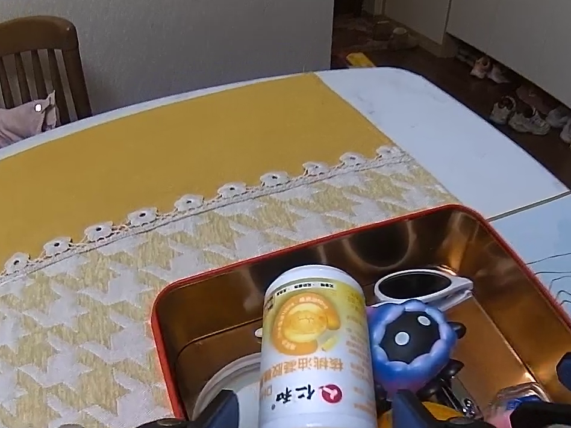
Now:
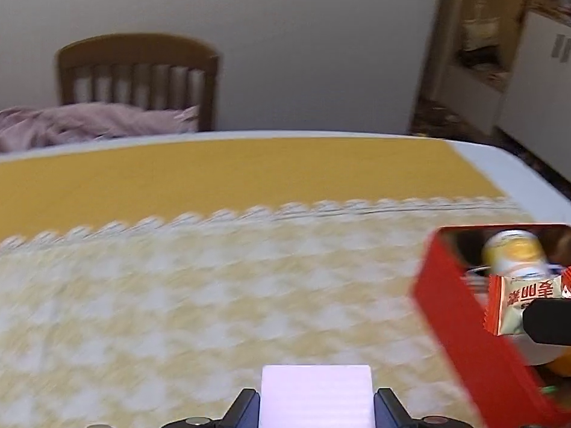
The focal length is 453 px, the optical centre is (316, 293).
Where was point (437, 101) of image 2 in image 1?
[381, 15]
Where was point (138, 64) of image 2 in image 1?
[2, 57]
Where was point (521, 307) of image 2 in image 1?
out of view
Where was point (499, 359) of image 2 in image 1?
out of view
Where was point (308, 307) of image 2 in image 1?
[36, 422]
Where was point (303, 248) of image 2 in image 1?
[51, 317]
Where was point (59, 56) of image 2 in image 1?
out of view
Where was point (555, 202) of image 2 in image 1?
[475, 138]
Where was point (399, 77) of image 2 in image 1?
out of view
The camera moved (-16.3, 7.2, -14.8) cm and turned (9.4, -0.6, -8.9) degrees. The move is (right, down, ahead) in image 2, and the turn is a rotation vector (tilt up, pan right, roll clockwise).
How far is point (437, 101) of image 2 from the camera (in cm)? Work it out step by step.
Match in image 1: (381, 15)
Lens distortion: too large to triangulate
Estimated depth ≈ 298.4 cm
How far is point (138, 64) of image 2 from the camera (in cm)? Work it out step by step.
Match in image 1: (2, 57)
Lens distortion: too large to triangulate
Estimated depth ≈ 93.4 cm
